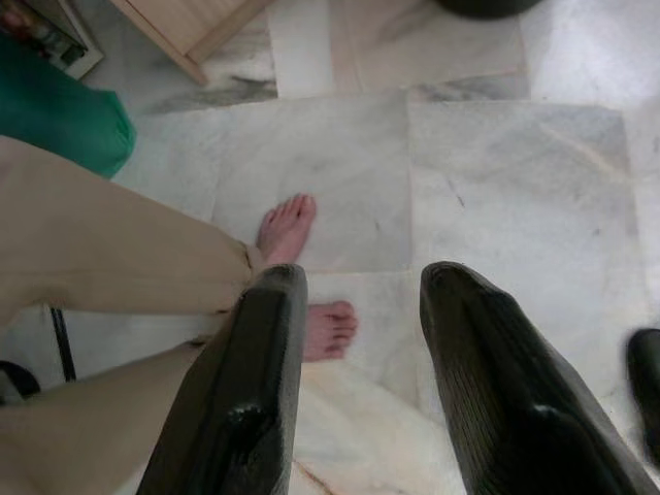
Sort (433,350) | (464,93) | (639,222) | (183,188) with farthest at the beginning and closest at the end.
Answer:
(183,188) > (464,93) > (639,222) > (433,350)

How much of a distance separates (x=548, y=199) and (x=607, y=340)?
22.4cm

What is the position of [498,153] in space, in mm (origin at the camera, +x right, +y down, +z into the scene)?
(268, -150, 678)

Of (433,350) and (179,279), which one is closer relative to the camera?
(433,350)

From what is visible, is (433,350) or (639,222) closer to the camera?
(433,350)

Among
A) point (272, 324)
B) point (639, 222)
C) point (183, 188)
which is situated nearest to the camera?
point (272, 324)

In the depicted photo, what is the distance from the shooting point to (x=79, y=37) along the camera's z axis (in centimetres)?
86.7

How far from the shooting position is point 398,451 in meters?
0.651

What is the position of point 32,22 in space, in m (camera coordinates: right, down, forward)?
(-0.579, -0.431, 0.809)

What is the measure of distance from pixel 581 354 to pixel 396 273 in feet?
0.961

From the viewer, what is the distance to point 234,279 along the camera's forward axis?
1.784 feet

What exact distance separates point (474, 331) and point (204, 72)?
0.891 m

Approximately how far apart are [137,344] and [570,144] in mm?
846

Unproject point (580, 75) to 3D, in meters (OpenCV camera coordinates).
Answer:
(0.394, -0.271, 0.666)

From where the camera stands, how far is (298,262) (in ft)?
2.409

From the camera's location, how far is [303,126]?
0.767m

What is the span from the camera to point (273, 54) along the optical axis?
80.1cm

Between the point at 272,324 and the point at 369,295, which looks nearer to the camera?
the point at 272,324

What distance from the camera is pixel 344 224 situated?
72.2 cm

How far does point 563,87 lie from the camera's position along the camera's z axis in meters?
0.669

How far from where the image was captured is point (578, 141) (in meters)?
0.653

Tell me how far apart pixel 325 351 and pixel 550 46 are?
0.617 meters

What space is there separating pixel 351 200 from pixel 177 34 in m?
0.407
